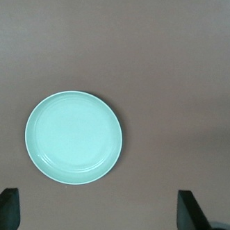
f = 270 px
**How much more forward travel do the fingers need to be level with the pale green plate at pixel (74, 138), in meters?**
around 0.40 m

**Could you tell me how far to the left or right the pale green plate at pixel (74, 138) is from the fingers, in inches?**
left: 3 in

